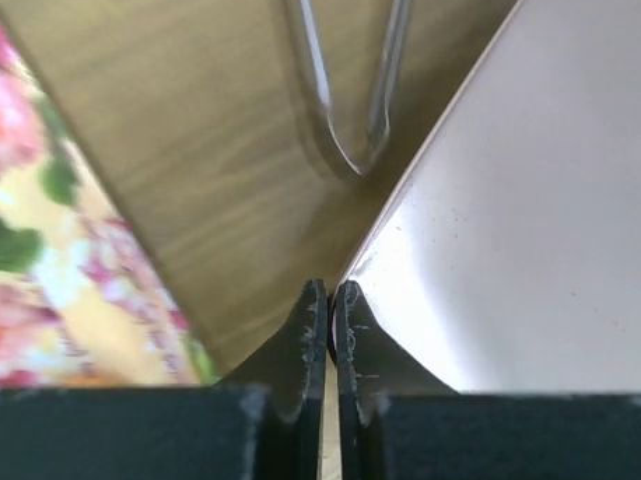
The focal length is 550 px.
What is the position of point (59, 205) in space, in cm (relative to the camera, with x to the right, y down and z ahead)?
(-8.5, -1.1, 18.1)

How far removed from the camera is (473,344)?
6.08 inches

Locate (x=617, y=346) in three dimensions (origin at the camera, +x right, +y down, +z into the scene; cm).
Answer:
(9.0, 3.2, 16.1)

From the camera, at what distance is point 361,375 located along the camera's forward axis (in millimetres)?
86

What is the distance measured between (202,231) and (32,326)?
0.061m

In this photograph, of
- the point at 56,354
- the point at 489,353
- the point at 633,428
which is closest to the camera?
the point at 633,428

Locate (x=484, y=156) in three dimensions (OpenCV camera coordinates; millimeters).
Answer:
(48, -24, 157)

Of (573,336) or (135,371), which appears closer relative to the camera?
(573,336)

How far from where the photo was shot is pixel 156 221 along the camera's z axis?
0.188 metres

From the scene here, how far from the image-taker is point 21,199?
0.179 meters

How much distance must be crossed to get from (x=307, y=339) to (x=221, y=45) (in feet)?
0.432

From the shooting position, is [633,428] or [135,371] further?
[135,371]

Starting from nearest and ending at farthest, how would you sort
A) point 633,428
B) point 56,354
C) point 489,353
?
point 633,428 → point 489,353 → point 56,354

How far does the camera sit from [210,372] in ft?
0.583

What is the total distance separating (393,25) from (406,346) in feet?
0.404

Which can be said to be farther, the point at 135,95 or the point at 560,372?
the point at 135,95

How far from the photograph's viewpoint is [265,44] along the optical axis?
197 mm

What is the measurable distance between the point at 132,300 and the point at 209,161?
0.175ft

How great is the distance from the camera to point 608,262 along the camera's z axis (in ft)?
0.525

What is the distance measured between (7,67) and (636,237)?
20.6 centimetres

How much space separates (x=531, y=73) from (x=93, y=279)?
0.499ft

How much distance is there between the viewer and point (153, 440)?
0.109ft

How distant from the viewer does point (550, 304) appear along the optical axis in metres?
0.157
